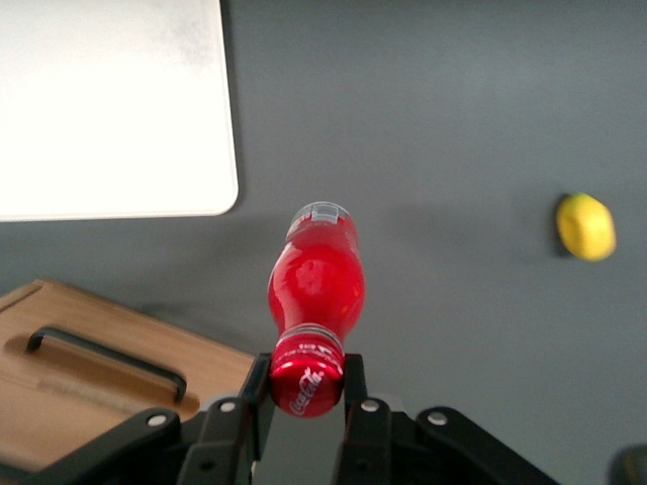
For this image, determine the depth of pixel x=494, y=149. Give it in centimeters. 47.3
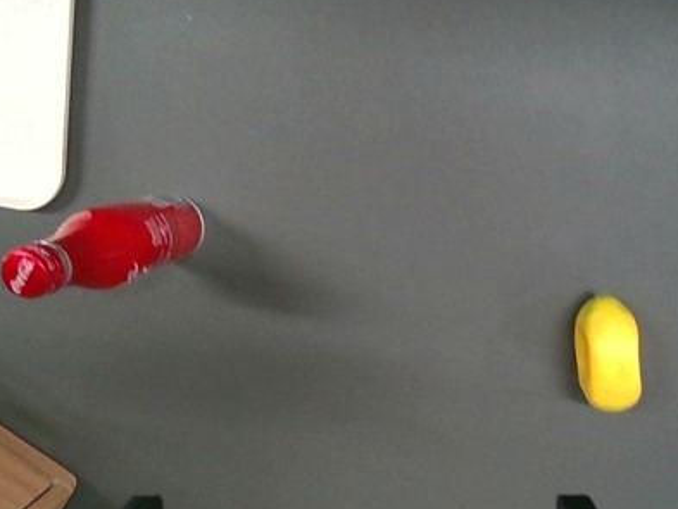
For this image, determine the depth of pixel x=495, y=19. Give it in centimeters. 46.7
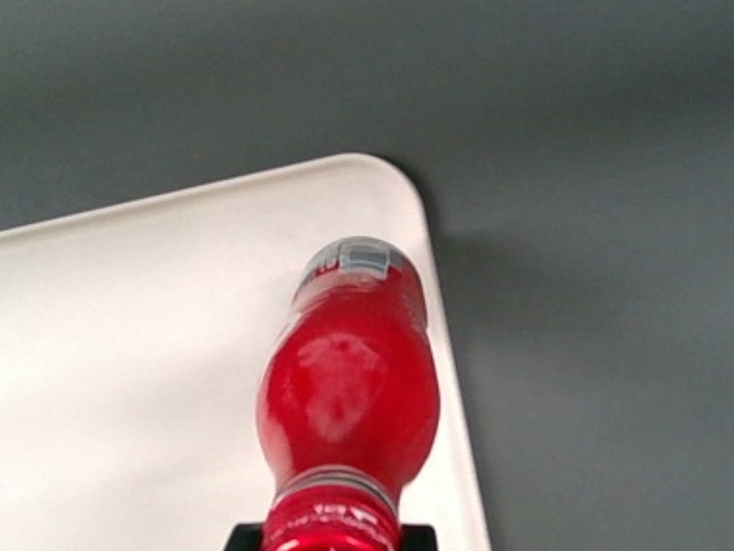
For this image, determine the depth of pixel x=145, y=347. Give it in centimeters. 39.4
